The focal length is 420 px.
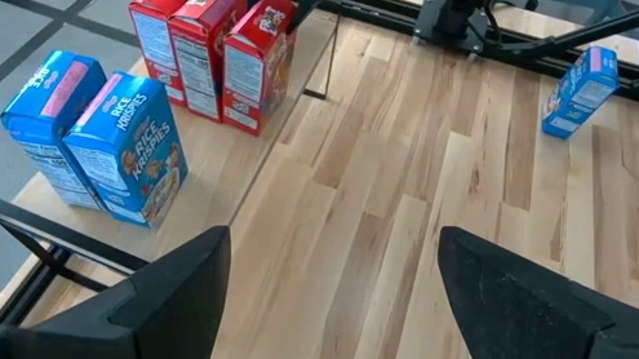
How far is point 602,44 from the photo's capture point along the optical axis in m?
0.827

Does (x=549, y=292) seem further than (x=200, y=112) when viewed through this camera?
No

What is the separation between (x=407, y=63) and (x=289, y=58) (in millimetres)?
387

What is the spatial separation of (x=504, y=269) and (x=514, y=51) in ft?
2.583

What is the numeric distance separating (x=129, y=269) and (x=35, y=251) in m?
0.185

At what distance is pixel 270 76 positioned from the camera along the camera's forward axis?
15.39 inches

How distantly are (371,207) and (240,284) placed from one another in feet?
0.670

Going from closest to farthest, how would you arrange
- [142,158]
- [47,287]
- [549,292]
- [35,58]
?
[549,292] → [142,158] → [47,287] → [35,58]

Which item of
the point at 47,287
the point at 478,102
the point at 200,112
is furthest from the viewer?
the point at 478,102

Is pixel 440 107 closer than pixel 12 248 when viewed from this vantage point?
Yes

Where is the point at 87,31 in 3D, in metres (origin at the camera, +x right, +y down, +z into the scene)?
(-1.093, -0.695, 1.897)

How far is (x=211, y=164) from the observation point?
42.0 centimetres

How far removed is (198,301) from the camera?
0.264 ft

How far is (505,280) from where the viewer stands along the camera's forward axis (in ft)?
0.259

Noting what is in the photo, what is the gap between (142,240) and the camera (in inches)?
14.49

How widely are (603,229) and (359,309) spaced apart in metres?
0.375

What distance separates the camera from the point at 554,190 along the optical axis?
630 mm

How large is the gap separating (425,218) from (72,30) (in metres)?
1.997

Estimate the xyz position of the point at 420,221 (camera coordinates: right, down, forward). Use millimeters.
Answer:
(137, 57, 579)

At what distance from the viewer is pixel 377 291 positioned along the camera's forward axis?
1.706 ft

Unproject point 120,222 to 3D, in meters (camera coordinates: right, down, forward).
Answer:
(-0.182, 0.039, 0.374)

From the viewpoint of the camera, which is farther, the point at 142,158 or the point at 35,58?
the point at 35,58

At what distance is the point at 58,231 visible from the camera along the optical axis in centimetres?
33.7
